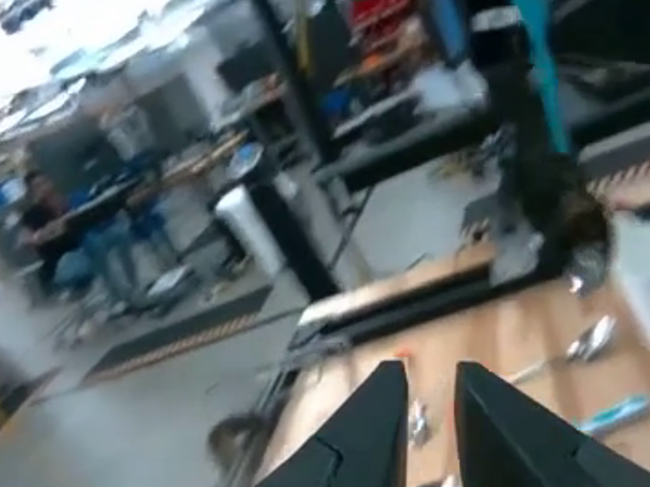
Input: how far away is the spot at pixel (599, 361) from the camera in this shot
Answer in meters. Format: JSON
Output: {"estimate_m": 0.50}
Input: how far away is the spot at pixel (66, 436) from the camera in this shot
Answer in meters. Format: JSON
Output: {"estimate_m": 3.42}
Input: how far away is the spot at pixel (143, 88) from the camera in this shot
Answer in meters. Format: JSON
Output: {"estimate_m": 5.18}
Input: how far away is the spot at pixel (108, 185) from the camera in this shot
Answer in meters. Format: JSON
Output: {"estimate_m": 4.55}
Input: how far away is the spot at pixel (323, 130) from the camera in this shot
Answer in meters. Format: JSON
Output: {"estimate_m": 1.14}
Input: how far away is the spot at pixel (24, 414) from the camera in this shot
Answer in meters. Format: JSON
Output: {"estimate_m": 4.13}
